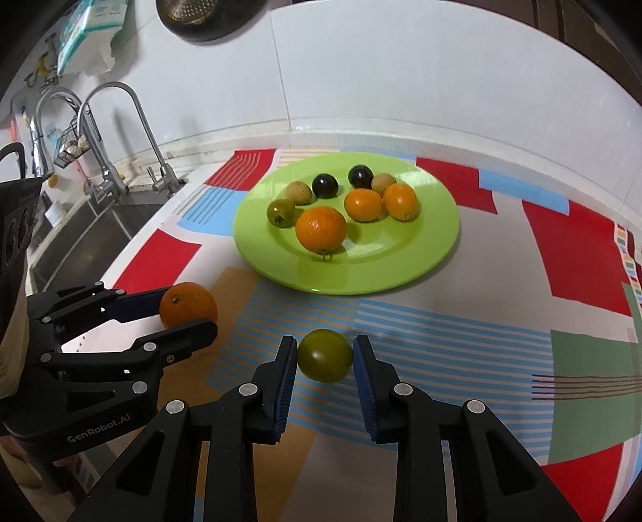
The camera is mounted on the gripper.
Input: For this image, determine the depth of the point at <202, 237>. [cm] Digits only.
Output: 25.3
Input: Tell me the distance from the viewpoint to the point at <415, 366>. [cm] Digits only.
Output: 14.4
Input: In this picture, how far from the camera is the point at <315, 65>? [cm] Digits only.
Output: 23.7
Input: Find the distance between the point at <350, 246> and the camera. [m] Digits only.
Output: 0.210
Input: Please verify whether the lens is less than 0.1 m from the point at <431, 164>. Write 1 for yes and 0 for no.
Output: 0
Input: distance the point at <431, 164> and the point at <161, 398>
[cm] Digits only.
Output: 37.4
